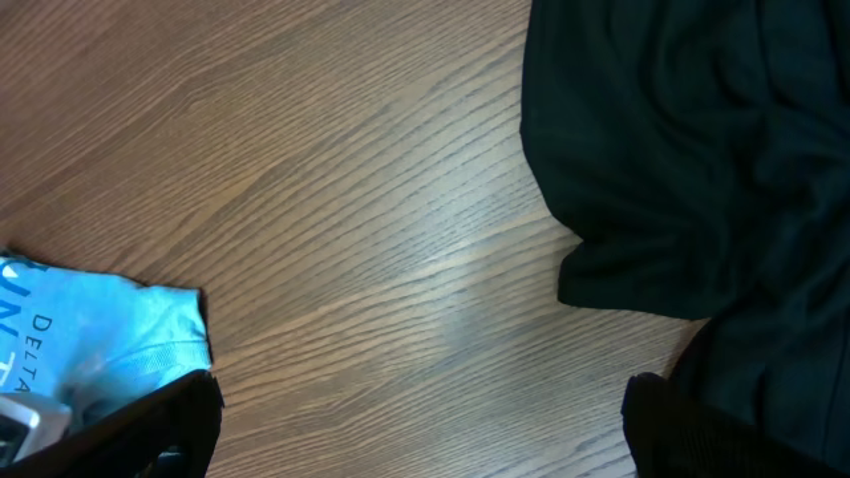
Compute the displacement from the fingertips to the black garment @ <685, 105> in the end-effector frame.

I can touch the black garment @ <685, 105> with my fingertips by moving 6.6 inches right, 1.4 inches up and 8.3 inches forward.

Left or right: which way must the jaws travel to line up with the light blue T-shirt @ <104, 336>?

Horizontally, the light blue T-shirt is offset from the gripper to the left.

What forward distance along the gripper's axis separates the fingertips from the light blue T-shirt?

Along the gripper's pointing direction, the light blue T-shirt lies ahead of the fingertips by 9.5 inches.

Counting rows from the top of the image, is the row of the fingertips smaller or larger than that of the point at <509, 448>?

The row number is smaller for the fingertips.

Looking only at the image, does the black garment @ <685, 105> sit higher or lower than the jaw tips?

The black garment @ <685, 105> is higher in the image.

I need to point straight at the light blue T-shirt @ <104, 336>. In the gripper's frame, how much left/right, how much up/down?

The sideways and vertical offset from the gripper's axis to the light blue T-shirt @ <104, 336> is 11.4 inches left and 6.8 inches down.

